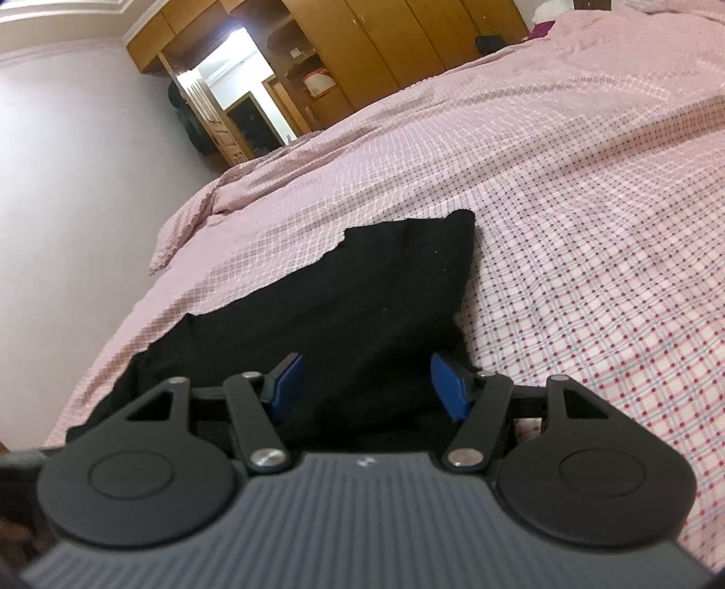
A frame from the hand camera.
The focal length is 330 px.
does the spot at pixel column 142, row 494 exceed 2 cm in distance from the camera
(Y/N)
Y
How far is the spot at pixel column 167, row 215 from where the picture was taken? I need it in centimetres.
About 219.2 cm
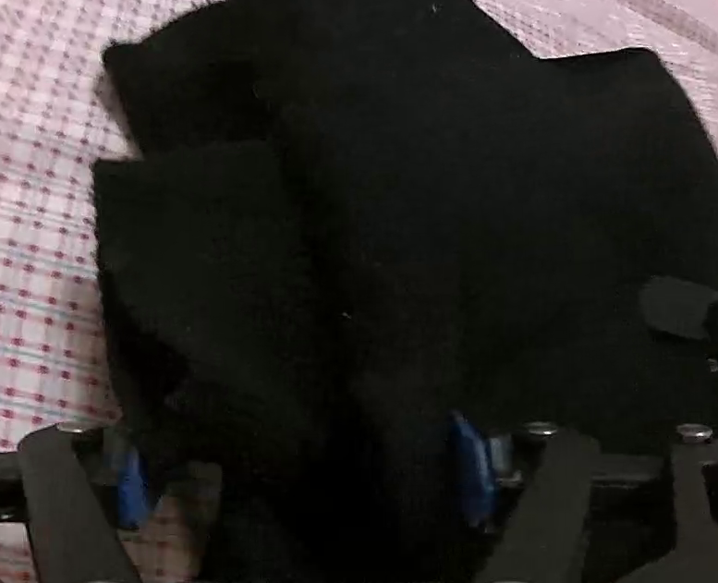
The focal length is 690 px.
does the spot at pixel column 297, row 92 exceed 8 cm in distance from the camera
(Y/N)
Y
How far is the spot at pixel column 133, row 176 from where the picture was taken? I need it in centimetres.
About 15.1 cm
